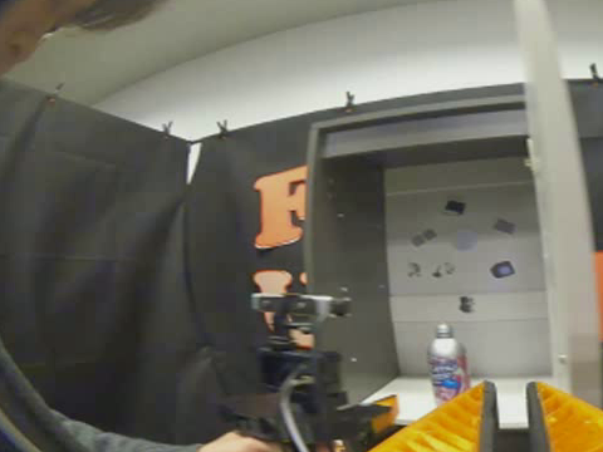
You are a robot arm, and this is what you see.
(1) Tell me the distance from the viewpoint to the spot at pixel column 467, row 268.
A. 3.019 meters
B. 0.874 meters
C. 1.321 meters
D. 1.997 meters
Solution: B
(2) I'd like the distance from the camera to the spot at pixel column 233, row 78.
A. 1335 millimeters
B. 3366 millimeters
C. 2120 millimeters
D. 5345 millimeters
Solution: C
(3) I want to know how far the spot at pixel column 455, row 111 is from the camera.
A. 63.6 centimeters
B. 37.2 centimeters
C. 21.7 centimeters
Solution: A
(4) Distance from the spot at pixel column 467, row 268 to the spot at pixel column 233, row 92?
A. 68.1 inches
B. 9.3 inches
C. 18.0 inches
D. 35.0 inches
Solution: A
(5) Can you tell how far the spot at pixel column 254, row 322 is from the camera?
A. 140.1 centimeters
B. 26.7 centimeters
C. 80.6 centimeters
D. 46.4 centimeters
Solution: A
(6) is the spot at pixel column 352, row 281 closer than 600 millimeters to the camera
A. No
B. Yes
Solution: A
